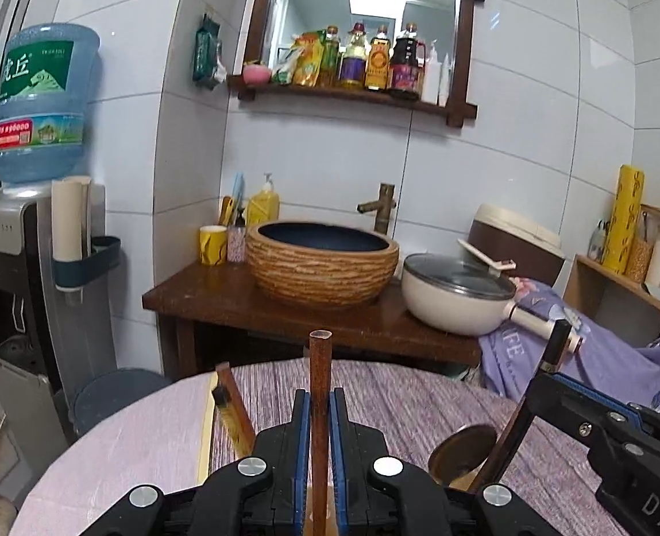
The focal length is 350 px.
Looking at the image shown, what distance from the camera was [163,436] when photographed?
1.162ft

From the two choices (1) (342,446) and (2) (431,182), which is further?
(2) (431,182)

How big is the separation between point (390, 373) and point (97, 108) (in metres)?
0.93

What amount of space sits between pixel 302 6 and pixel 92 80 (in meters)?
0.71

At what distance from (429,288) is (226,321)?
1.463 ft

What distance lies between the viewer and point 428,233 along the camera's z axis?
1.11m

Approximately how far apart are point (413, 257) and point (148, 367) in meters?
0.79

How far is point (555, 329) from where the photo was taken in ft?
0.43

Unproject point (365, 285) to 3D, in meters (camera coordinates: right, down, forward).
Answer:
(0.078, 0.038, 0.782)

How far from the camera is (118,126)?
2.327 ft

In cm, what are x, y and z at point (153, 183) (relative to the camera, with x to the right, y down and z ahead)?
(-41.4, -20.9, 74.5)

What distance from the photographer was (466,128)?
101.1cm

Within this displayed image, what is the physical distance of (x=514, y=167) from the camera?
40.34 inches

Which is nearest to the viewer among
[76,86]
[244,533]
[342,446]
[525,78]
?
[244,533]

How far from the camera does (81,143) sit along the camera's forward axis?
67.2 cm

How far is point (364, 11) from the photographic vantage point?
0.94m

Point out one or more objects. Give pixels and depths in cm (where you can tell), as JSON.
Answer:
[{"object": "water dispenser", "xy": [29, 290]}, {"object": "wooden spoon", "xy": [460, 447], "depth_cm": 17.3}, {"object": "woven basin", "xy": [322, 267], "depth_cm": 72.7}, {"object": "white pot", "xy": [460, 295], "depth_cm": 69.3}, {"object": "brown wooden chopstick", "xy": [320, 364], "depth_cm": 11.3}]
